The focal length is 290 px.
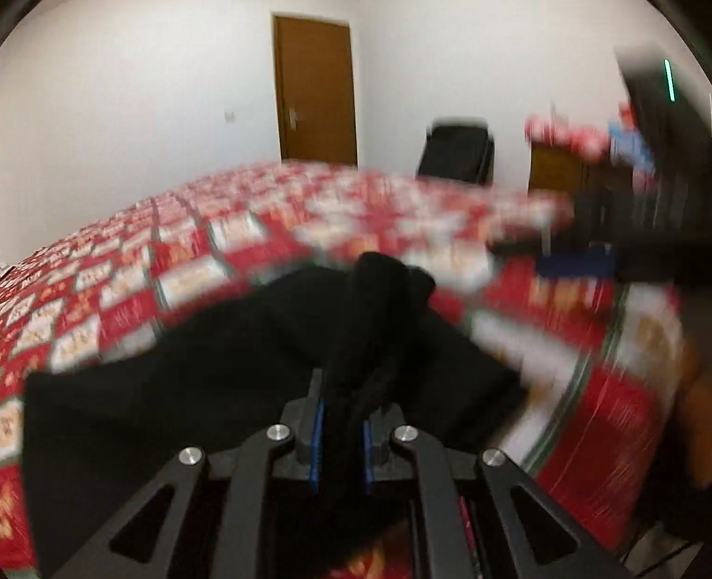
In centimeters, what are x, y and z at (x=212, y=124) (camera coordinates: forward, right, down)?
(179.7, -111.8, -133.8)

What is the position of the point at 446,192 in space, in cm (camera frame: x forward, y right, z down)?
(56.7, 19.4, -20.7)

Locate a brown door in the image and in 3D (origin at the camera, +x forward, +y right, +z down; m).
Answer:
(316, 90), at (2.235, -0.350, -1.904)

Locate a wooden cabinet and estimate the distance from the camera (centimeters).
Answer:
(556, 173), 110.1 centimeters

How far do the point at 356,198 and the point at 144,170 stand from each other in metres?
1.949

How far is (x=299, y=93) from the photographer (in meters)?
2.145

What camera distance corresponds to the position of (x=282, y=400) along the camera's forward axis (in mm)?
136

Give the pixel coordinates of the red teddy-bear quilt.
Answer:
[117, 284]

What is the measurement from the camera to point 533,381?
13.9 cm

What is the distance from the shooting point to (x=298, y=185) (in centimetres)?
73.4

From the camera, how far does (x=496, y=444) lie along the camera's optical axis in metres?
0.111

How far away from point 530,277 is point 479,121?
7.278ft

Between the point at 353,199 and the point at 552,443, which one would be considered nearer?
the point at 552,443

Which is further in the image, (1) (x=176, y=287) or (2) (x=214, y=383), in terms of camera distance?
(1) (x=176, y=287)

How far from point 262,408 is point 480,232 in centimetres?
32.0

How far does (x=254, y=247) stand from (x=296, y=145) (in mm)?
2390

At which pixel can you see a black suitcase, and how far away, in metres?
(459, 150), 1.924 metres

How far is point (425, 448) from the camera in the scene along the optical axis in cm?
6.7

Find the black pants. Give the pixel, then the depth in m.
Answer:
(200,387), 0.140 m

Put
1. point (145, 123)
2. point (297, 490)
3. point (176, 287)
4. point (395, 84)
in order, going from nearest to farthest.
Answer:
point (297, 490) → point (176, 287) → point (145, 123) → point (395, 84)

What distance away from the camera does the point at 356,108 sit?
8.597 ft

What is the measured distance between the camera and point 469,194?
1.754ft
